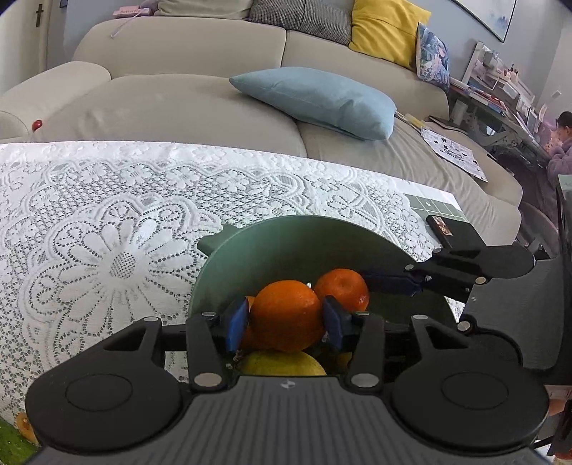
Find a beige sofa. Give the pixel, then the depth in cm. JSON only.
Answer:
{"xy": [178, 93], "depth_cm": 60.6}

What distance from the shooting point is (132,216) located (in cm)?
28.2

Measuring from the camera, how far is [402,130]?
2.783ft

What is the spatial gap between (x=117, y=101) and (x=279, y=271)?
658mm

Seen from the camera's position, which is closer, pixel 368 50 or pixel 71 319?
pixel 71 319

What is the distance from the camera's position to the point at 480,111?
44.19 inches

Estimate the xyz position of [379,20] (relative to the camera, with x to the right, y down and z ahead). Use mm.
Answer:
(438, -1044, 898)

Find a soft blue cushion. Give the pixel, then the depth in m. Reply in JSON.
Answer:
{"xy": [317, 100], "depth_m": 0.603}

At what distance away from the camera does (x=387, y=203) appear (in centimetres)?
45.2

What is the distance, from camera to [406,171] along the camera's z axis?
627 mm

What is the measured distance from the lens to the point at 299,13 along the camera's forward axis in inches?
34.27

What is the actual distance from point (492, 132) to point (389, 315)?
1596mm

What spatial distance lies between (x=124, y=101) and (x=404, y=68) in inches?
49.78

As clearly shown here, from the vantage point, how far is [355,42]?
3.193 feet

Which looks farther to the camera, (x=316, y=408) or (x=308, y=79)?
(x=308, y=79)

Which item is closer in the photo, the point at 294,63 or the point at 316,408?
the point at 316,408

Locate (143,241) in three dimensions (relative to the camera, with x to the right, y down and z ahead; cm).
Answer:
(-15.7, 0.3, 26.1)

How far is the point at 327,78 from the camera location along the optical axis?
63.8 centimetres

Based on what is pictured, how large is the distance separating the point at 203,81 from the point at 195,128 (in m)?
0.377

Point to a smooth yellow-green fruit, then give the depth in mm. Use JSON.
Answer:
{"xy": [282, 362], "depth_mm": 144}
